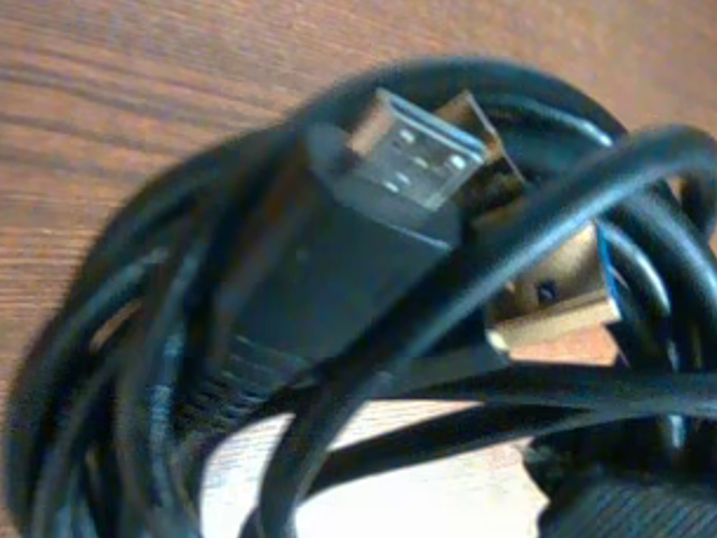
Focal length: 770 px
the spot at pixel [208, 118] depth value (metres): 0.25
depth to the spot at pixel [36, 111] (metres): 0.21
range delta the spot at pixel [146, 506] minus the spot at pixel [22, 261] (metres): -0.11
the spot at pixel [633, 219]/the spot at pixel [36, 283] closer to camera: spot at pixel [633, 219]
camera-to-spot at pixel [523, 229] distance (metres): 0.08
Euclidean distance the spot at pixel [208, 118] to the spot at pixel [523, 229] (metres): 0.19
